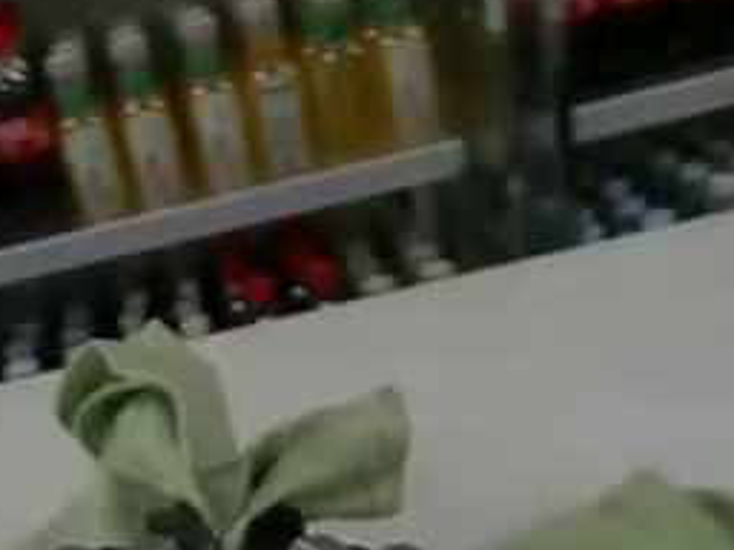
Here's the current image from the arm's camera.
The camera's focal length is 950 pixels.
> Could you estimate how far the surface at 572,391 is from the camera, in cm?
Close to 44.1 cm.
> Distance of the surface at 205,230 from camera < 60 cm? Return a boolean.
False
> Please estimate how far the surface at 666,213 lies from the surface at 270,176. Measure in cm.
I'd say 48.0 cm.
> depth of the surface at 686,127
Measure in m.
Around 1.400 m.
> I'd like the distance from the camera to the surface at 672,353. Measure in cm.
The depth is 45.9 cm.
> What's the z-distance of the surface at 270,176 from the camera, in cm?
Maybe 107.7 cm.
